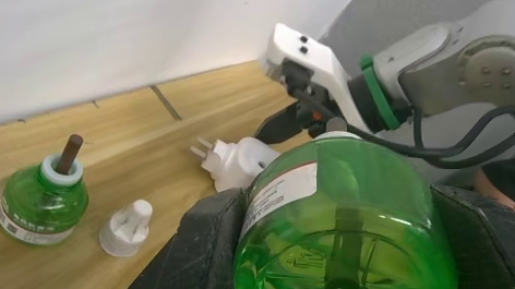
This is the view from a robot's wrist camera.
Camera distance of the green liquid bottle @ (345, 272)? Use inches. 3.2 inches
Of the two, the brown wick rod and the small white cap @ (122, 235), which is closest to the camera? the brown wick rod
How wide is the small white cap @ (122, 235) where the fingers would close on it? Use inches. 1.0 inches
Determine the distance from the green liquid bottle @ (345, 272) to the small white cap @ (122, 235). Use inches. 9.0 inches
